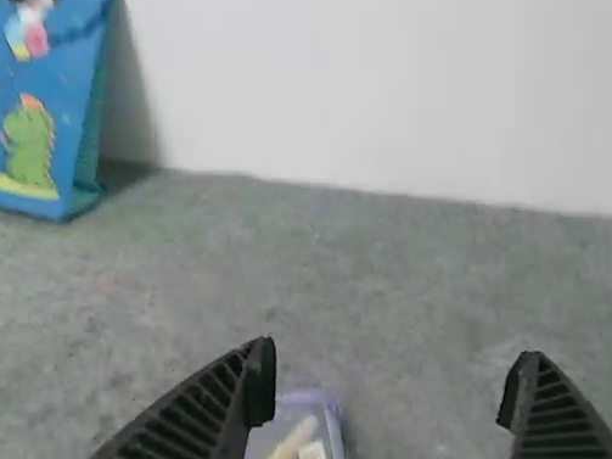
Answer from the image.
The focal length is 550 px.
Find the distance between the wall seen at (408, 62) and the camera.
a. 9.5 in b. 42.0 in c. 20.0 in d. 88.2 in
c
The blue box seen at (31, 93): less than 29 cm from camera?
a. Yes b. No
b
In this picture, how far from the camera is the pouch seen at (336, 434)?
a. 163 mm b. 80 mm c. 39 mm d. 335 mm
d
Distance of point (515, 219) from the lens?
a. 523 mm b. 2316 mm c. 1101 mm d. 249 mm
a
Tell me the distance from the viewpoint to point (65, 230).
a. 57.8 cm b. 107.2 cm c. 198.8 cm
a
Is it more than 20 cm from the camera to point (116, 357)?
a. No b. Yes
b
